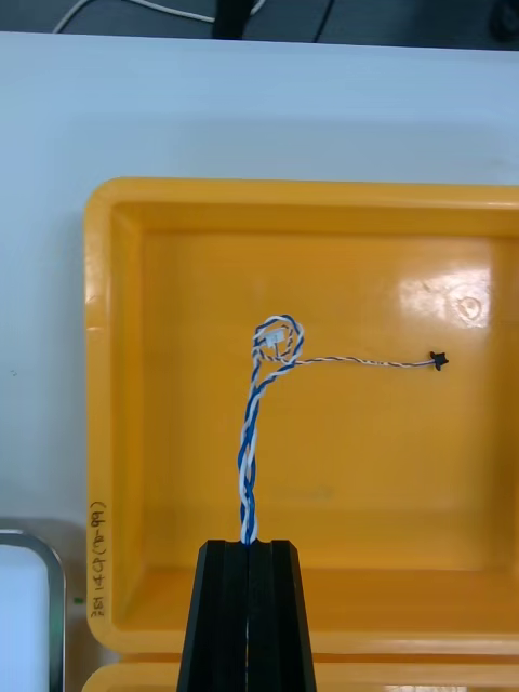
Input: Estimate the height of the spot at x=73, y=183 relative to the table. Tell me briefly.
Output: Measured up from the table, the spot at x=73, y=183 is at 0.000 m.
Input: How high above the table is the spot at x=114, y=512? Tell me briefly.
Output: The spot at x=114, y=512 is 0.063 m above the table.
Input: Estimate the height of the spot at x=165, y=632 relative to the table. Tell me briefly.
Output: Relative to the table, the height of the spot at x=165, y=632 is 0.064 m.
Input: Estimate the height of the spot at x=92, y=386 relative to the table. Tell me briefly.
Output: The spot at x=92, y=386 is 0.067 m above the table.
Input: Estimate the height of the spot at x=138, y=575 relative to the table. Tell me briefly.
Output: Relative to the table, the height of the spot at x=138, y=575 is 0.015 m.
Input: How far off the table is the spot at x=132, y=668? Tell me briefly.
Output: Relative to the table, the height of the spot at x=132, y=668 is 0.067 m.
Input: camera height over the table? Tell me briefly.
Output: The camera is 0.334 m above the table.
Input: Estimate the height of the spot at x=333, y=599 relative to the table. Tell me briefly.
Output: The spot at x=333, y=599 is 0.033 m above the table.
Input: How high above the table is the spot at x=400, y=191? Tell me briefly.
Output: Measured up from the table, the spot at x=400, y=191 is at 0.061 m.
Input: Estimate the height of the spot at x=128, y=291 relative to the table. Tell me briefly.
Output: Relative to the table, the height of the spot at x=128, y=291 is 0.023 m.
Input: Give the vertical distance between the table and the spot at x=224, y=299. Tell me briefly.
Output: Relative to the table, the height of the spot at x=224, y=299 is 0.000 m.
